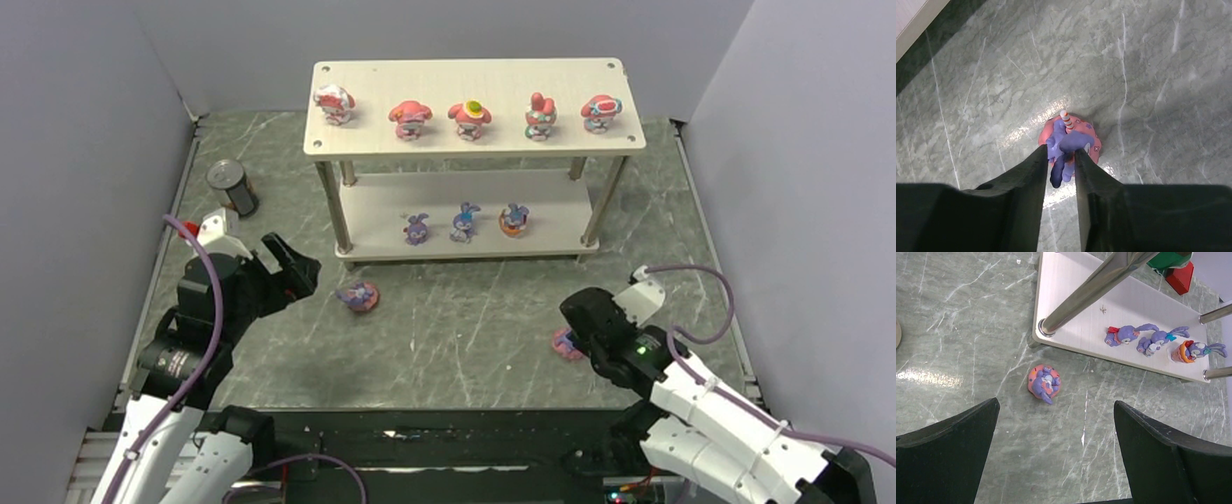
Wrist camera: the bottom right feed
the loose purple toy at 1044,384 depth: 32 centimeters
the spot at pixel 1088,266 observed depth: 39 centimeters
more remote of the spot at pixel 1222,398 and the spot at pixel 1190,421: the spot at pixel 1222,398
